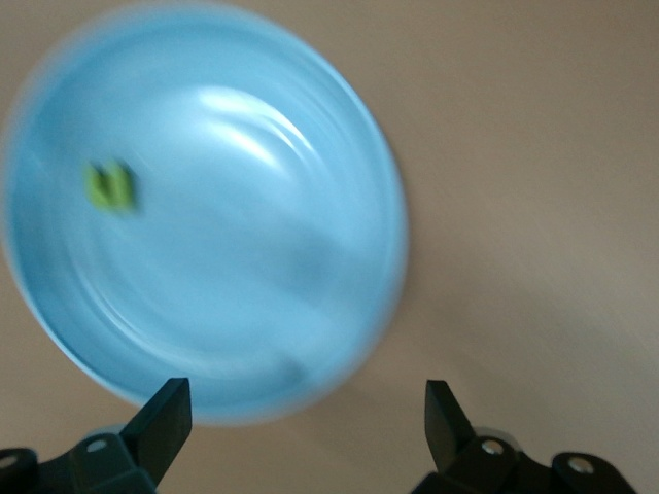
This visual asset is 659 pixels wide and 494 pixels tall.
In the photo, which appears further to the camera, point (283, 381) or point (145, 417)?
point (283, 381)

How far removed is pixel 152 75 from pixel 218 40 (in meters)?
0.039

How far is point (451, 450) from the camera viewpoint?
117mm

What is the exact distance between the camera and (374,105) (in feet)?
0.657

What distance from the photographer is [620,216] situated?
0.201m

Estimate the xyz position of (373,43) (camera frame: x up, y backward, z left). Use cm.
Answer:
(10.2, -19.5, -2.0)

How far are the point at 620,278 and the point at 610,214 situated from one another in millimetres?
34

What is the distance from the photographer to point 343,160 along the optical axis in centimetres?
19.3

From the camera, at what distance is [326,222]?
20.3cm

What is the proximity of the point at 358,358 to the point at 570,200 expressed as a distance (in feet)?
0.456

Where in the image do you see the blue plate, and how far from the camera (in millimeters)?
(339, 154), 193 millimeters

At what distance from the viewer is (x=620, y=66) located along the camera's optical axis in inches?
7.42

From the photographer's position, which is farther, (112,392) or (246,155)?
(112,392)

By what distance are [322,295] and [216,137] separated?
98mm

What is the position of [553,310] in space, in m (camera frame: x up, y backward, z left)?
(-0.031, -0.212, -0.118)

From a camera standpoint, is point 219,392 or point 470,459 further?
point 219,392

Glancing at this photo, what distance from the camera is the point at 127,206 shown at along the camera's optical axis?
0.689 ft

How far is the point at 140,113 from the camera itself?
20.2 cm
